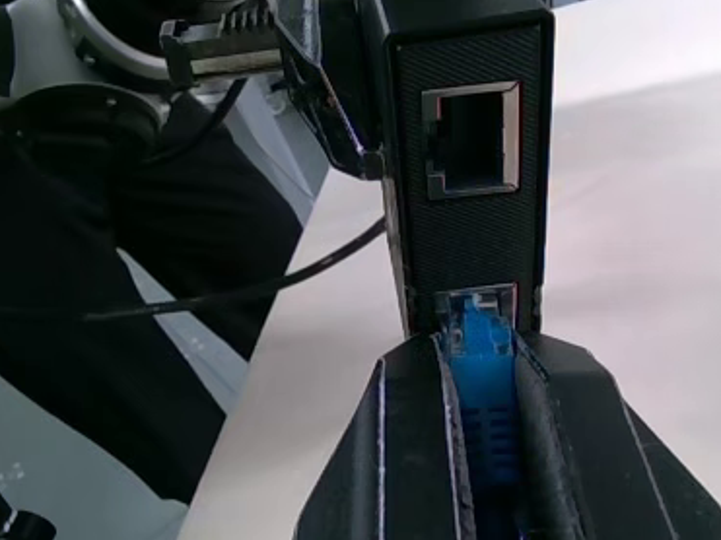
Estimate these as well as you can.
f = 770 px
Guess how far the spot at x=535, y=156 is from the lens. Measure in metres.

0.096 m

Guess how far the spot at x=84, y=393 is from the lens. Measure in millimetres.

798 mm

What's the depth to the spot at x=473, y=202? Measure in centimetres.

9.8 cm

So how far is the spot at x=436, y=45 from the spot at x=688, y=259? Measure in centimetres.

21.7 cm

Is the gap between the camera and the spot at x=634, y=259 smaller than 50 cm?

yep

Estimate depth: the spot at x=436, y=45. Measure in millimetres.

90 mm

